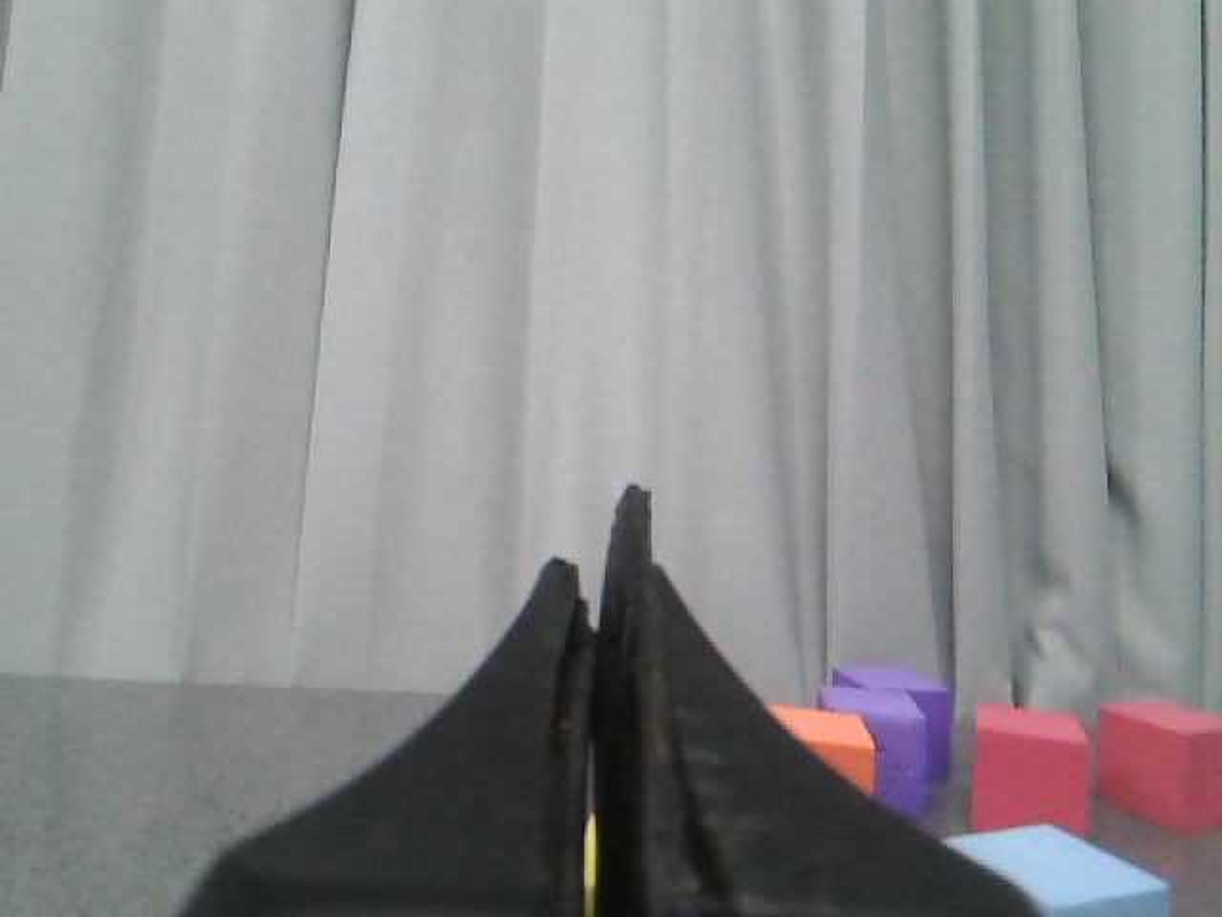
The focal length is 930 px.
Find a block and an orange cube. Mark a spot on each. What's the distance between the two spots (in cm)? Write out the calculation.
Block: pixel (1159, 746), depth ≈ 58.4 cm
Orange cube: pixel (837, 736), depth ≈ 52.0 cm
Gap in the image plane ≈ 21.6 cm
Depth gap = 58.4 - 52.0 = 6.4 cm
Total distance = √(gap in the image plane² + depth gap²) = √(21.6² + 6.4²) = 22.5 cm
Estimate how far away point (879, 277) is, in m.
0.785
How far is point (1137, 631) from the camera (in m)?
0.814
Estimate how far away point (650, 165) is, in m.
0.802
